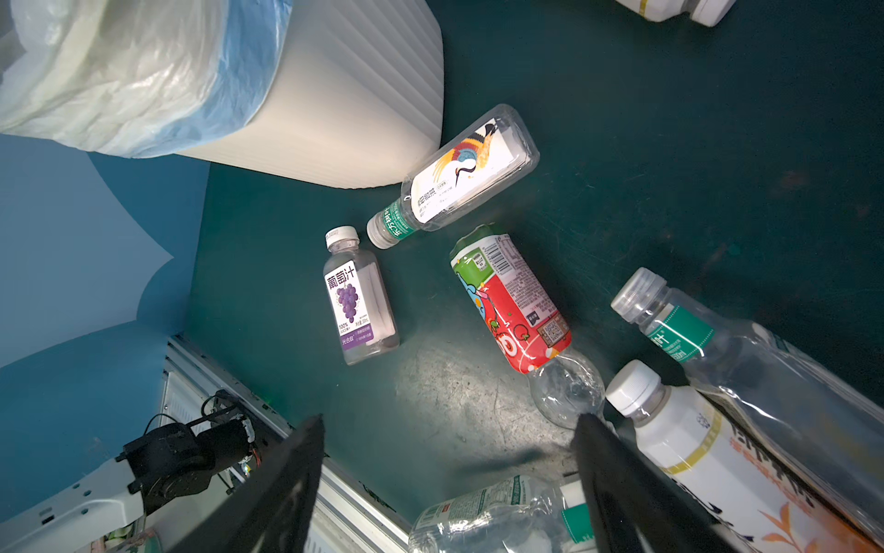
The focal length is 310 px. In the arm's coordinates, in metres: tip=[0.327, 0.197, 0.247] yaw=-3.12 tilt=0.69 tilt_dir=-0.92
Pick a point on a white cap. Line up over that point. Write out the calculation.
White cap: pixel (633, 385)
Going straight down, the gripper lands at: (536, 348)
Offset right in the picture ≈ 0.070 m
Offset up in the picture ≈ -0.023 m
Picture right, in the arm's axes = (cos(yaw), sin(yaw)) = (cos(-3.12), sin(-3.12)) = (-1.000, -0.022)
Picture up, in the arm's axes = (-sin(yaw), cos(yaw)) = (0.022, -1.000)
Move = offset right * picture right + offset up * picture up = 0.070 * (-1.000, -0.022) + (-0.023) * (0.022, -1.000) = (-0.071, 0.021) m
Target = tip + move = (0.327, 0.197) + (-0.071, 0.021) = (0.256, 0.218) m
Distance to move = sqrt((-0.071)^2 + 0.021^2) = 0.074 m
Lined up to begin with (within 0.02 m)? 0.074 >= 0.02, so no
